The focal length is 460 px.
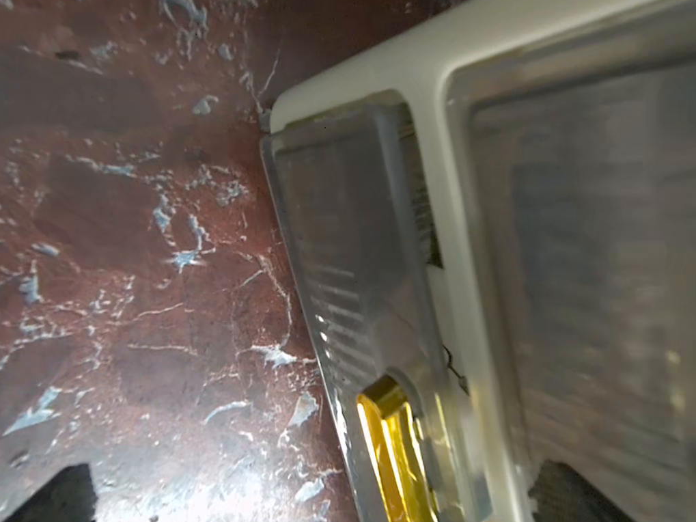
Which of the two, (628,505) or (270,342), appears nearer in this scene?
(628,505)

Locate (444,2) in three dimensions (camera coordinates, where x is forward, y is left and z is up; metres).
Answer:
(0.210, -0.044, 0.113)

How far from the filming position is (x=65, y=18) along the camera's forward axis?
126 millimetres

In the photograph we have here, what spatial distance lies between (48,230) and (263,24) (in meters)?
0.10

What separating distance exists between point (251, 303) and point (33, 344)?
0.228ft

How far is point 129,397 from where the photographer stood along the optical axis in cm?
14.9

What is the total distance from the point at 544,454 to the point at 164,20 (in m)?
0.16

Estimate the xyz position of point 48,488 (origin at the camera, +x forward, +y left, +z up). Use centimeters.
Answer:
(8.3, 5.5, -3.9)

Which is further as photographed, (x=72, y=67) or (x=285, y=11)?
(x=285, y=11)

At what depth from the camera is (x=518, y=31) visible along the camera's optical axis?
79 mm

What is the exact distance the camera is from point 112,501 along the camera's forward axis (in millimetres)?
149

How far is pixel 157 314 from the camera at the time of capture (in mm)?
151

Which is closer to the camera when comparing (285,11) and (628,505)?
(628,505)

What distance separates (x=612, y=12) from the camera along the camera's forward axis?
0.07m

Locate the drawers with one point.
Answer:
(369, 270)

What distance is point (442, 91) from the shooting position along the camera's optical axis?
9.2cm

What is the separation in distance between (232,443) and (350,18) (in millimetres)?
162

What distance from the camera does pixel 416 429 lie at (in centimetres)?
13.0
